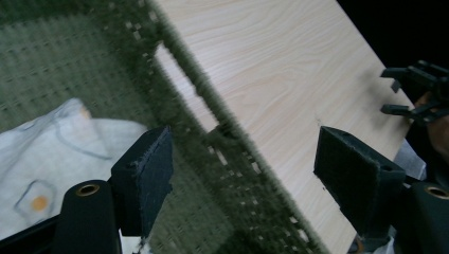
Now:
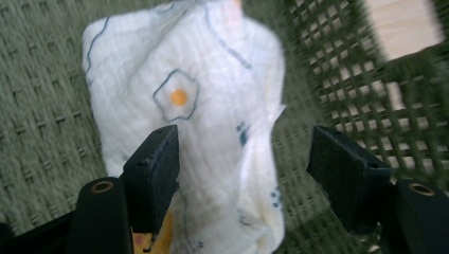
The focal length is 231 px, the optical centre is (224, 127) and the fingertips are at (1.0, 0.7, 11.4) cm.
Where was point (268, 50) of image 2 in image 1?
[133, 135]
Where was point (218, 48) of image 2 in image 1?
[72, 153]
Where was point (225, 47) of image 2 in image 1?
[79, 151]
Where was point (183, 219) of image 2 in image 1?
out of view
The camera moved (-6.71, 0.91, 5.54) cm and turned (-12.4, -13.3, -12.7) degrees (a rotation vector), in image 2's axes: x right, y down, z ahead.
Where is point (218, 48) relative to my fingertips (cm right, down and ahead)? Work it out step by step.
Match in image 1: (72, 153)
Lens distortion: small
Corrected for the turn = (72, 153) rotated by (12.4, 13.3, 12.7) degrees = (142, 78)
Parallax in x = 142 - 218 = -76 px
Pixels from centre = 142 - 224 = -82 px
Depth = (focal length * move right - pixels from centre * move ahead) / parallax = (231 * (-6.71) - (-82) * 5.54) / (-76) = (-1550.01 - (-454.28)) / (-76) = -1095.73 / (-76) = 14.4 cm
Right of the camera = (x - centre x) * depth / focal length = (218 - 224) * 14.4 / 231 = -0.4 cm
Down from the camera = (y - centre y) * depth / focal length = (48 - 127) * 14.4 / 231 = -4.9 cm
Offset = (right, down, depth) - fingertips = (-0.4, -4.9, 14.4) - (1.0, 0.7, 11.4) = (-1.4, -5.6, 3.0) cm
Between the fingers? no
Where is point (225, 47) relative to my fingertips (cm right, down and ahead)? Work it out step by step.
Match in image 1: (79, 151)
Lens distortion: small
Corrected for the turn = (79, 151) rotated by (12.4, 13.3, 12.7) degrees = (147, 77)
Parallax in x = 147 - 225 = -78 px
Pixels from centre = 147 - 224 = -77 px
Depth = (focal length * move right - pixels from centre * move ahead) / parallax = (231 * (-6.71) - (-77) * 5.54) / (-78) = (-1550.01 - (-426.58)) / (-78) = -1123.43 / (-78) = 14.4 cm
Right of the camera = (x - centre x) * depth / focal length = (225 - 224) * 14.4 / 231 = 0.1 cm
Down from the camera = (y - centre y) * depth / focal length = (47 - 127) * 14.4 / 231 = -5.0 cm
Offset = (right, down, depth) - fingertips = (0.1, -5.0, 14.4) - (1.0, 0.7, 11.4) = (-0.9, -5.7, 3.0) cm
Between the fingers? no
